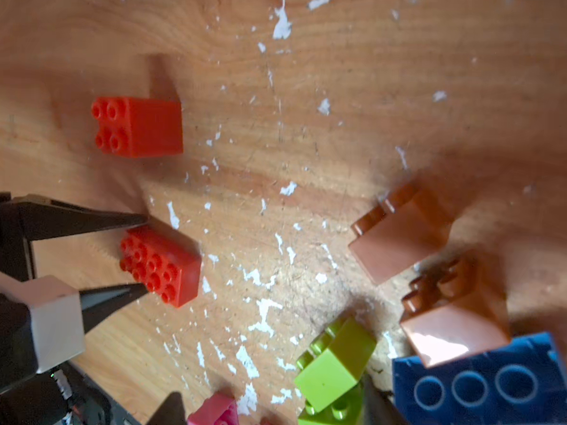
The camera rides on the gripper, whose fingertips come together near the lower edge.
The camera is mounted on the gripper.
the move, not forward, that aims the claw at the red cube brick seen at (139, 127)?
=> left 8.1 centimetres, up 5.2 centimetres
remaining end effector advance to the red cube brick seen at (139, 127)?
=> 12.7 centimetres
